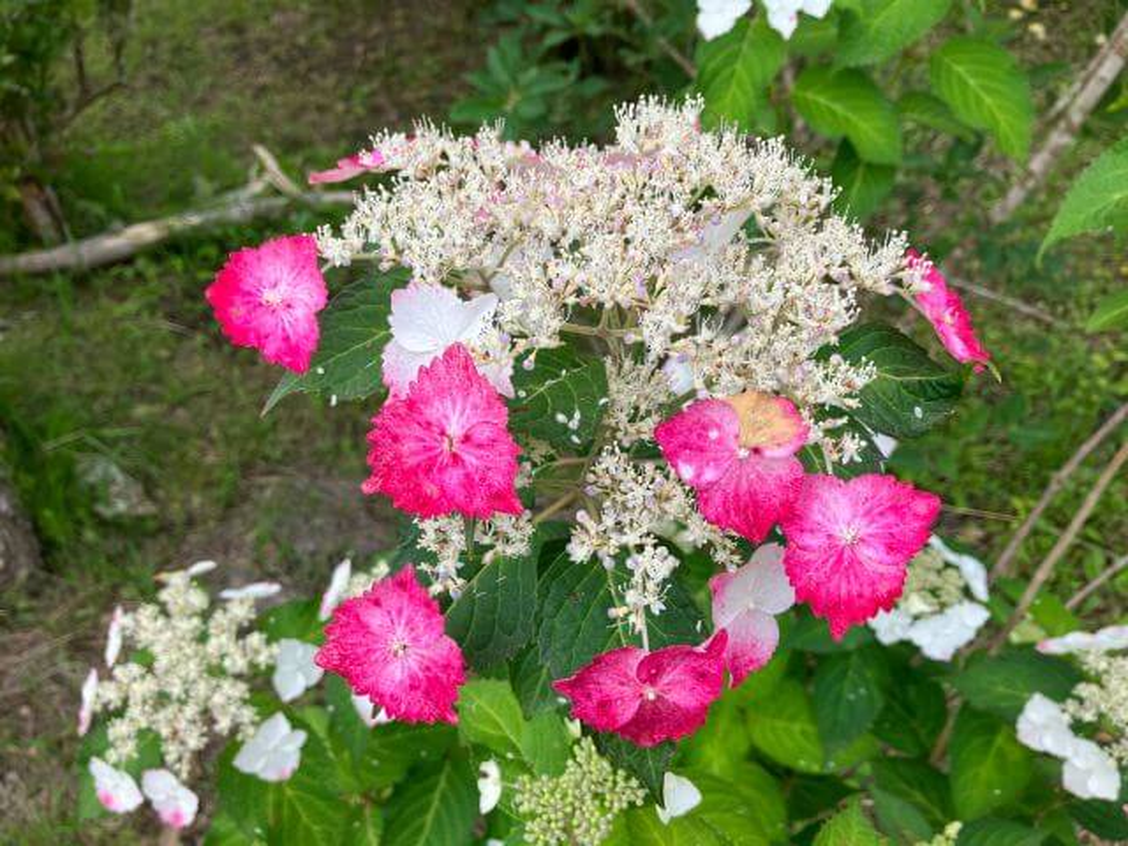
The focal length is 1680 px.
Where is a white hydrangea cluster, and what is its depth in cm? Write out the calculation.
Position in the image: (635, 289)
Edges: (360, 200), (873, 374)
Apparent span = √((873 − 360)² + (374 − 200)²) = 542 px
Actual span ≈ 10.3 cm
Distance = focal length × actual span ÷ apparent span = 1680 × 10.3 ÷ 542 = 31.9 cm
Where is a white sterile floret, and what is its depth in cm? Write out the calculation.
Position in the image: (272, 751)
Edges: (245, 772), (300, 730)
Apparent span = √((300 − 245)² + (772 − 730)²) = 69 px
Actual span ≈ 1.7 cm
Distance = focal length × actual span ÷ apparent span = 1680 × 1.7 ÷ 69 = 41.4 cm
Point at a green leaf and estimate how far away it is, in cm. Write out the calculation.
Position in the image: (348, 344)
Edges: (265, 413), (397, 270)
Apparent span = √((397 − 265)² + (413 − 270)²) = 195 px
Actual span ≈ 3.7 cm
Distance = focal length × actual span ÷ apparent span = 1680 × 3.7 ÷ 195 = 31.9 cm
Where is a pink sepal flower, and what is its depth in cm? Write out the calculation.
Position in the image: (647, 690)
Edges: (571, 704), (723, 677)
Apparent span = √((723 − 571)² + (704 − 677)²) = 154 px
Actual span ≈ 2.7 cm
Distance = focal length × actual span ÷ apparent span = 1680 × 2.7 ÷ 154 = 29.5 cm
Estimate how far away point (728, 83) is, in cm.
44.9
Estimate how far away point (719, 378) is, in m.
0.306
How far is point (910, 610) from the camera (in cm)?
45.7
